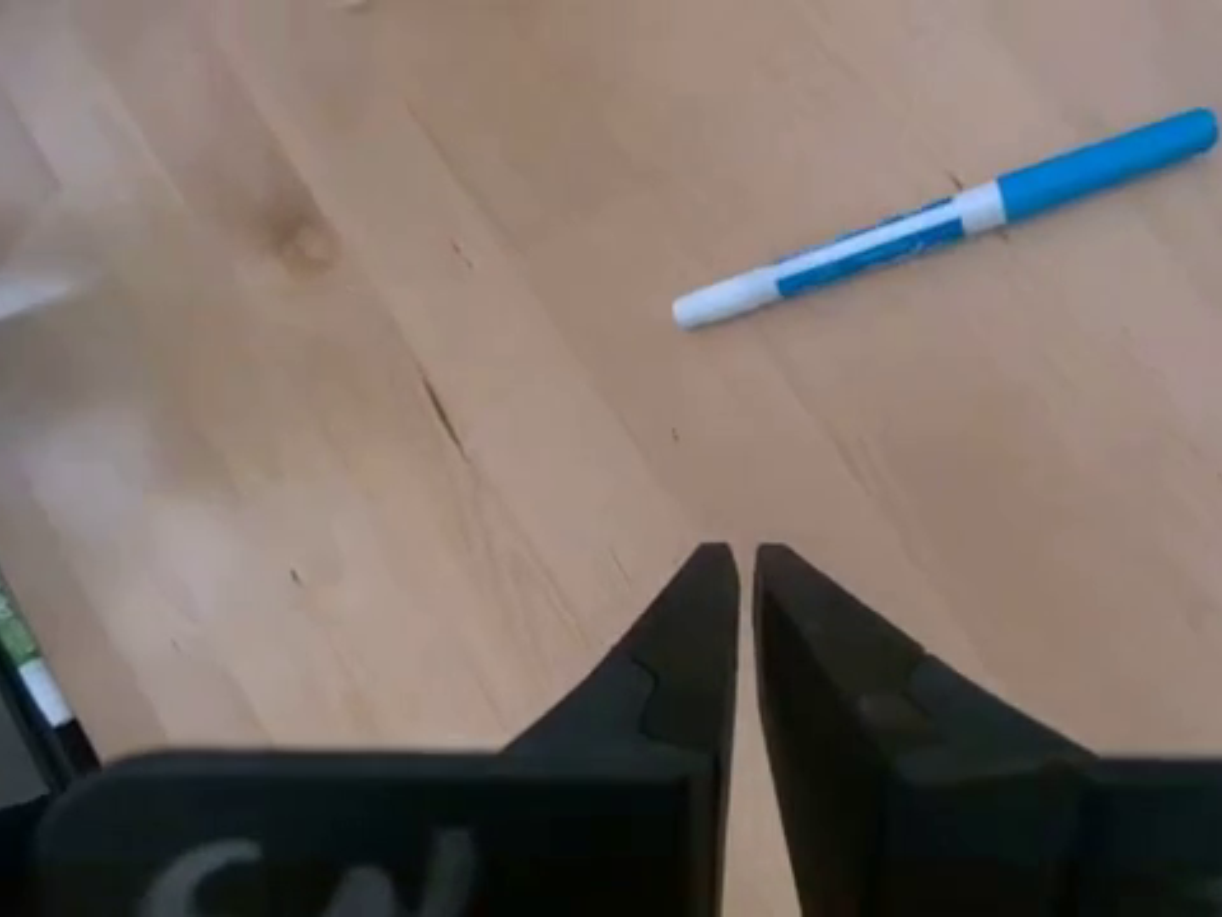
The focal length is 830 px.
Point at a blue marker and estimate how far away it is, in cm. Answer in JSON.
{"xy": [1116, 161], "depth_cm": 19.4}
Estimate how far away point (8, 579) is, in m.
0.35
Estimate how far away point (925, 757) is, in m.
0.06
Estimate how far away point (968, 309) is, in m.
0.21
